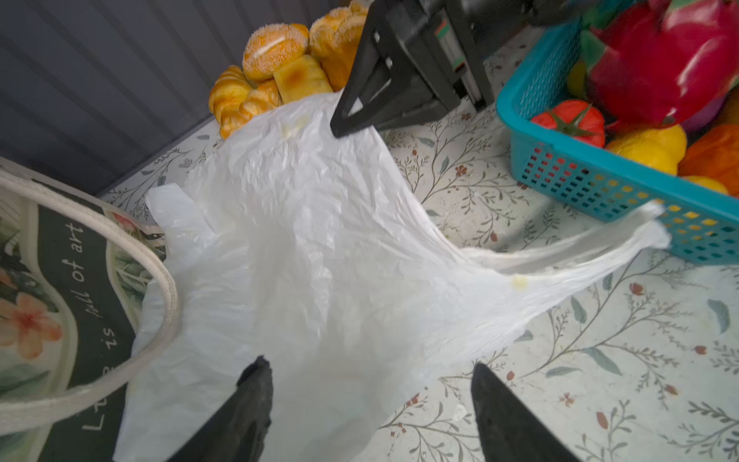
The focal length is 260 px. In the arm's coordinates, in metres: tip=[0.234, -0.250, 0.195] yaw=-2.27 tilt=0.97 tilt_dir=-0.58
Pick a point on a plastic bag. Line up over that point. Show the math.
Plastic bag: at (321, 278)
Where the gripper would land: (400, 381)
Error right in the picture ~ -0.052 m
Error up in the picture ~ 0.068 m
Picture right, in the arm's axes = (cos(yaw), sin(yaw)) = (cos(-2.27), sin(-2.27)) = (-0.644, -0.765)
Picture up, in the arm's axes = (-sin(yaw), cos(yaw)) = (0.765, -0.644)
Move = error right * picture right + error up * picture up = -0.052 * (-0.644, -0.765) + 0.068 * (0.765, -0.644) = (0.086, -0.004) m
New position = tip + move = (0.234, -0.250) + (0.086, -0.004) = (0.320, -0.254) m
Distance to move = sqrt(0.086**2 + (-0.004)**2) = 0.086 m
Already lined up (within 0.02 m)? 0.086 >= 0.02, so no
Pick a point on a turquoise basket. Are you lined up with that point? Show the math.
Turquoise basket: at (570, 170)
Where the gripper would land: (400, 381)
Error right in the picture ~ 0.173 m
Error up in the picture ~ 0.157 m
Picture right, in the arm's axes = (cos(yaw), sin(yaw)) = (cos(-2.27), sin(-2.27)) = (-0.644, -0.765)
Picture up, in the arm's axes = (-sin(yaw), cos(yaw)) = (0.765, -0.644)
Move = error right * picture right + error up * picture up = 0.173 * (-0.644, -0.765) + 0.157 * (0.765, -0.644) = (0.009, -0.233) m
New position = tip + move = (0.234, -0.250) + (0.009, -0.233) = (0.243, -0.483) m
Distance to move = sqrt(0.009**2 + (-0.233)**2) = 0.233 m
Lined up (within 0.02 m)? 0.233 >= 0.02, so no
